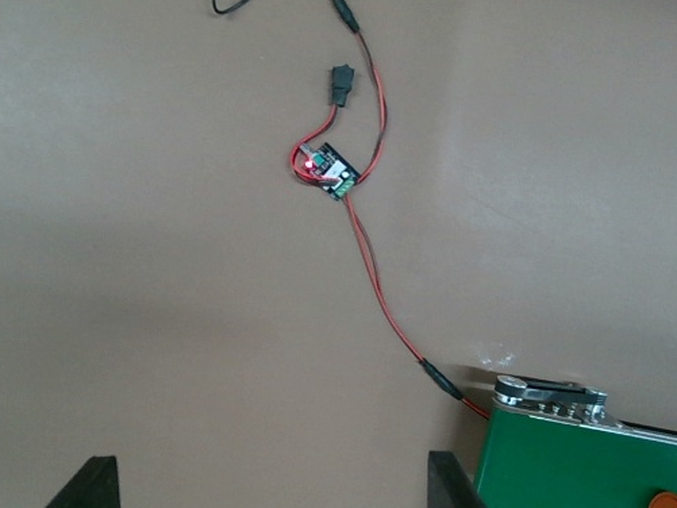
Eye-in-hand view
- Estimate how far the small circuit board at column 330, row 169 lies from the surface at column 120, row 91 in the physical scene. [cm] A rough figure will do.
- roughly 22 cm
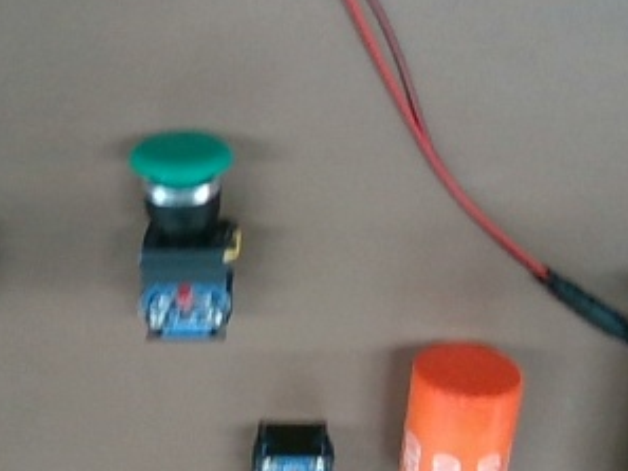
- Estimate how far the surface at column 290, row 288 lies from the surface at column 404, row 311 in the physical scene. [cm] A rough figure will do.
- roughly 5 cm
